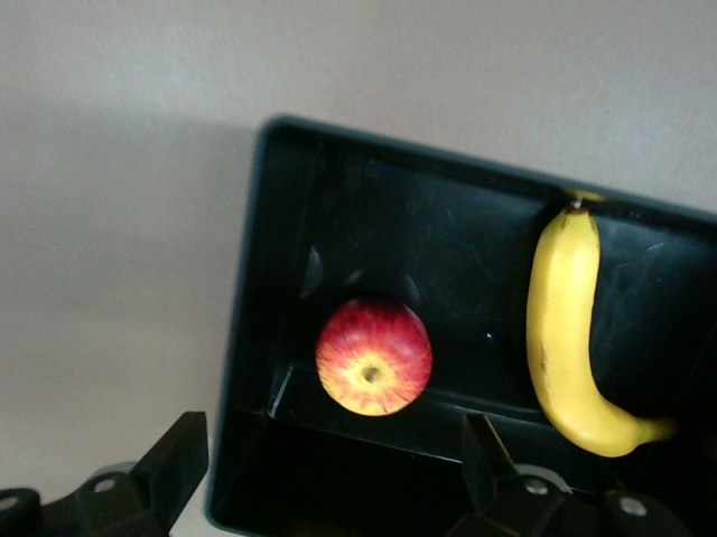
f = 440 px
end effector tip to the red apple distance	95 mm
